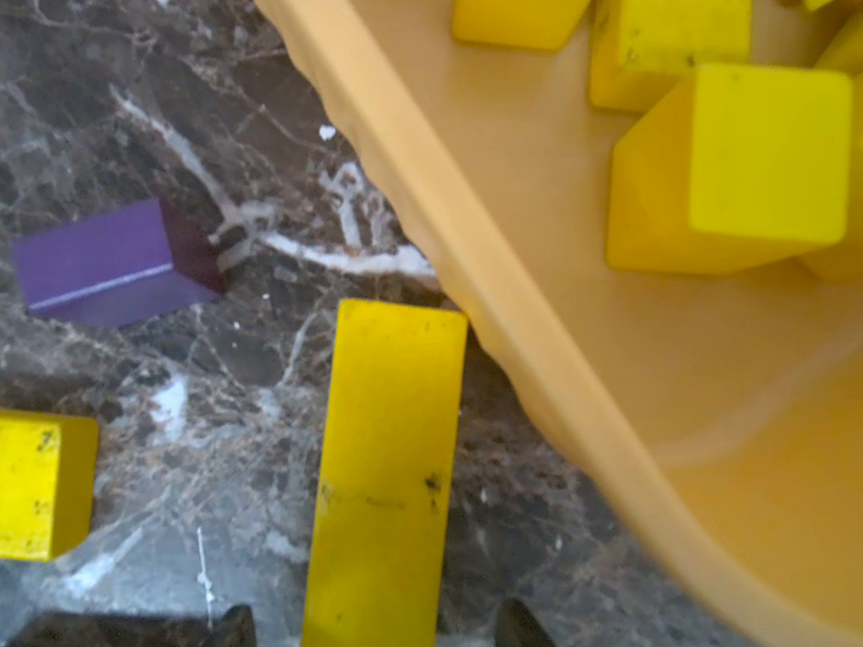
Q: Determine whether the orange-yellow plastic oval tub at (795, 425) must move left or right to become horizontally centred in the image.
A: left
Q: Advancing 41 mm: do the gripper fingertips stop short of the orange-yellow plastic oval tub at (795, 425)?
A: No.
